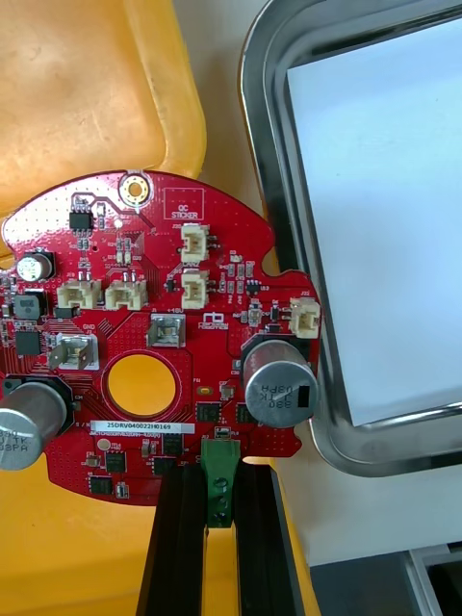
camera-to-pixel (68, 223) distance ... 9 cm.
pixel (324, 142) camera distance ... 19 cm.
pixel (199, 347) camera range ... 10 cm.
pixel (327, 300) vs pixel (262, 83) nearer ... Pixel (262, 83).
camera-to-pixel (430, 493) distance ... 27 cm.
